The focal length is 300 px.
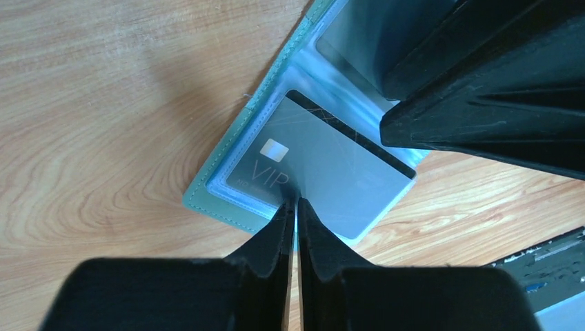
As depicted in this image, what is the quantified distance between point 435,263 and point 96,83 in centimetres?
24.9

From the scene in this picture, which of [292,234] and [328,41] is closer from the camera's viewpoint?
[292,234]

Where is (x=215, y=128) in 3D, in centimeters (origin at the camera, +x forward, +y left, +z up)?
(13.3, 3.7, 1.8)

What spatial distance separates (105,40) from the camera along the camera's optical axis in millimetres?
105

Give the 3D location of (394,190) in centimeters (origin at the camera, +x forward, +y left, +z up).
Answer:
(16.2, -5.3, -1.2)

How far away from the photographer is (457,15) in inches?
4.12

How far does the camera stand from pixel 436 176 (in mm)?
188

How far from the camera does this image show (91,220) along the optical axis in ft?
0.45

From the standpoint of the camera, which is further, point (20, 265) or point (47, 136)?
point (20, 265)

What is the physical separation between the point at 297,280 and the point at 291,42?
0.09 m

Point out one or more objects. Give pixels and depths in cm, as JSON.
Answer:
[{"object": "grey card", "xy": [324, 172], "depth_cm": 14.8}]

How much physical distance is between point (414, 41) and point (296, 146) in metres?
0.07

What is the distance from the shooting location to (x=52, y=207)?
129 mm

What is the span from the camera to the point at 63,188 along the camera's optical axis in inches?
4.98

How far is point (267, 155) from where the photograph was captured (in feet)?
0.45

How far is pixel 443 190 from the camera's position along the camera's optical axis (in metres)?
0.20
